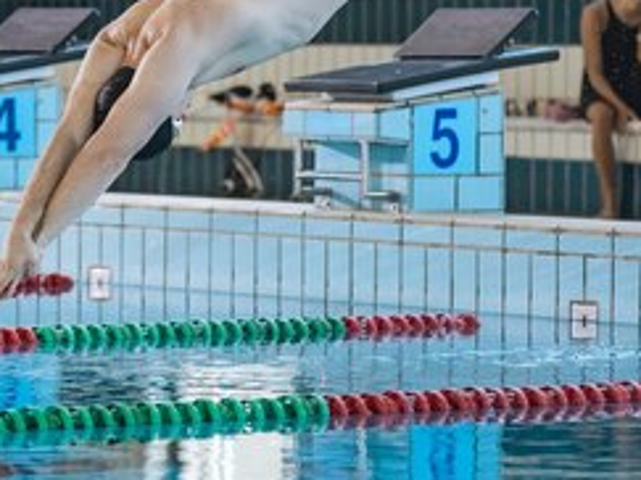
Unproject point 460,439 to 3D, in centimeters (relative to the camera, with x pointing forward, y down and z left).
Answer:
(934, 59, -41)

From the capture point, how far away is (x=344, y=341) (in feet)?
40.4

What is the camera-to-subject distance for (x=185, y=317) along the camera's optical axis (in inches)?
525

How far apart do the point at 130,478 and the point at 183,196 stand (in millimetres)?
8736

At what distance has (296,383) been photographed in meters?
10.7

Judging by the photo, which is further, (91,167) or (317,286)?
(317,286)

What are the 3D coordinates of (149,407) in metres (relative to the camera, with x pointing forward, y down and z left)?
(9.54, 0.50, 0.51)

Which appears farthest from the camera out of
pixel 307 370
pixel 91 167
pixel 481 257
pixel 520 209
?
pixel 520 209

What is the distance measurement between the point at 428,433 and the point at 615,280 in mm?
3675

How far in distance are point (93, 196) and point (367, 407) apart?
6.30 feet

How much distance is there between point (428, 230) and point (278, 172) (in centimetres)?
358

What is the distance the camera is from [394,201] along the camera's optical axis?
14328mm

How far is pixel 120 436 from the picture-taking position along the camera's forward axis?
30.6ft

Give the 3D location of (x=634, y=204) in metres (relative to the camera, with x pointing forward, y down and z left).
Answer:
(15.27, -0.17, -1.51)

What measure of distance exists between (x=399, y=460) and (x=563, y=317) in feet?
14.5

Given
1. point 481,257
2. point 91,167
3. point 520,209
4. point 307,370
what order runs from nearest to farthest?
1. point 91,167
2. point 307,370
3. point 481,257
4. point 520,209

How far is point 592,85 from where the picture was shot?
15275 millimetres

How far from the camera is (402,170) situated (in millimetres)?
14284

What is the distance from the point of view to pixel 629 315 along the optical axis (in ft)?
42.5

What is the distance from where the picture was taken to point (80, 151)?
8.34m

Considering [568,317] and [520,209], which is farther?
[520,209]

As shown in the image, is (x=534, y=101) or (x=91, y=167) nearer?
(x=91, y=167)

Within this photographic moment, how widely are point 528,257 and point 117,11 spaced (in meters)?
5.92
